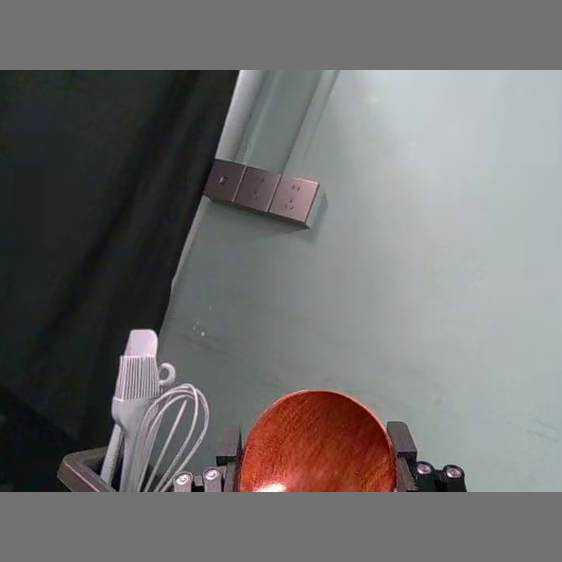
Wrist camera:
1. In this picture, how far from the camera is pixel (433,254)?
75.4 centimetres
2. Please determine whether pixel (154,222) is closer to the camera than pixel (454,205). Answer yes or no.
no
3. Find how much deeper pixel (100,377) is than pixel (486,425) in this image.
21.3 centimetres
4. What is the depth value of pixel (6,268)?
73.8 centimetres
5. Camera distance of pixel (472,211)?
73.9 centimetres
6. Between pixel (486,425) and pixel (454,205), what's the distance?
38.4 centimetres
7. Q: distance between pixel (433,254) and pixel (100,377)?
72.6 centimetres
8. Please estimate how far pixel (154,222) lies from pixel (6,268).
28.7 centimetres
